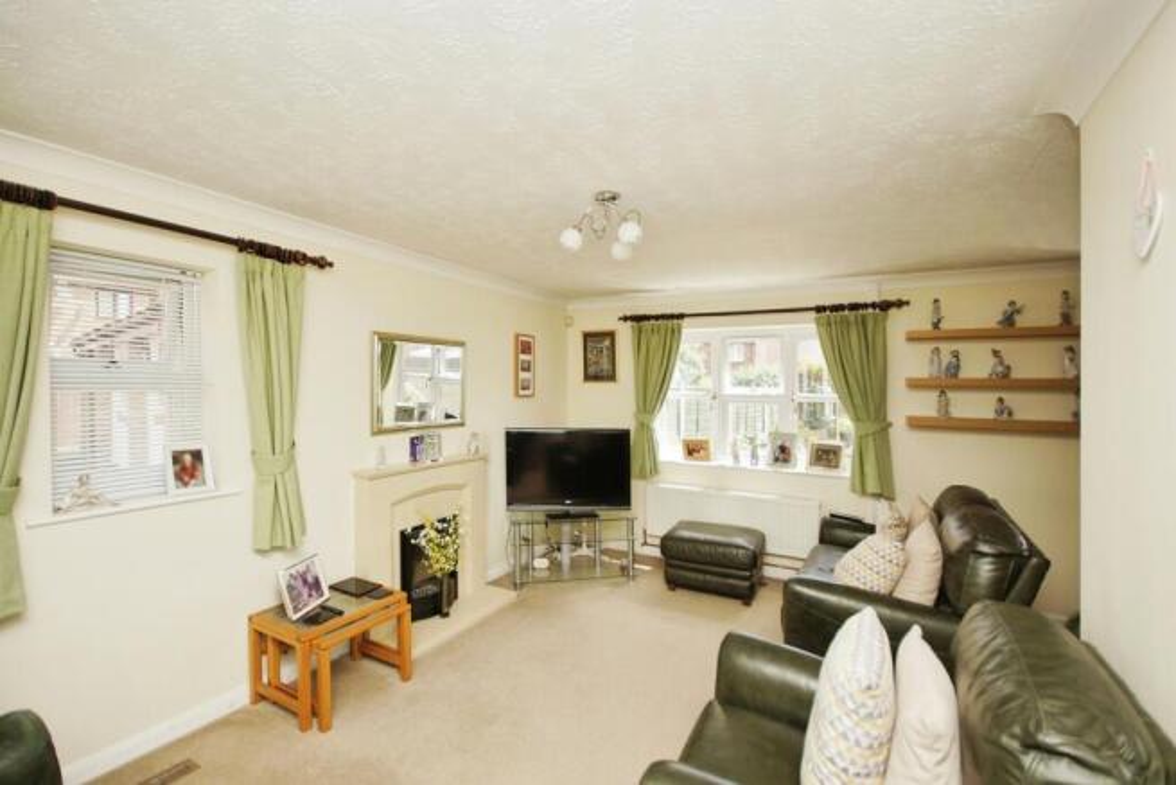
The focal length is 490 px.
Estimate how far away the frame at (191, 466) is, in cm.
224.6
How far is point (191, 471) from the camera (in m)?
2.231
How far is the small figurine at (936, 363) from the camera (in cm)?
345.1
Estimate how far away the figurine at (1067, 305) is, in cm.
296.1
